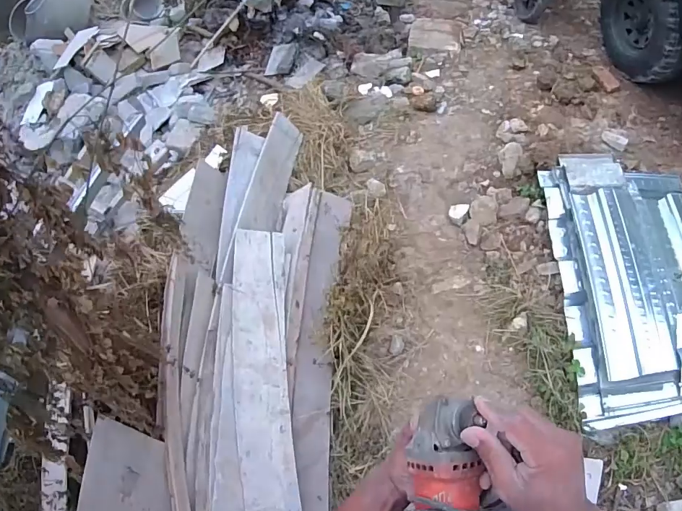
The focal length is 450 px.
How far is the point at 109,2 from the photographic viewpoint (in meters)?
2.92

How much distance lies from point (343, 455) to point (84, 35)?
108.84 inches

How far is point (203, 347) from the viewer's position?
4.623 feet

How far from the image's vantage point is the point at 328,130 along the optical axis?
80.68 inches

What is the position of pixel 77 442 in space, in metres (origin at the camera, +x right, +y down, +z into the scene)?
(-0.931, 0.594, 1.207)

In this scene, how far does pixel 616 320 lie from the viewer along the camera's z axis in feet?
3.98

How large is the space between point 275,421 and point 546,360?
0.91m

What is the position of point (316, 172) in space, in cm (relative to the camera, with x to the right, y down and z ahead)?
(-11.6, -35.9, 193.3)

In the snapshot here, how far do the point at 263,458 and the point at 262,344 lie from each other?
360 millimetres

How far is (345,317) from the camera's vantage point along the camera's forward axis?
145.3cm

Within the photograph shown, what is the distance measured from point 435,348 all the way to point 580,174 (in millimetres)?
862

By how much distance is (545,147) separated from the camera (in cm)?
174.4

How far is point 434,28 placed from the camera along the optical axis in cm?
253.2

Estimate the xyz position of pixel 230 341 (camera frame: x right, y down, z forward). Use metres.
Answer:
(-0.368, 0.272, 1.399)

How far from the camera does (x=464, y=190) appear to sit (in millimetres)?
1776

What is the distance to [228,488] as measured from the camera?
1.16 m
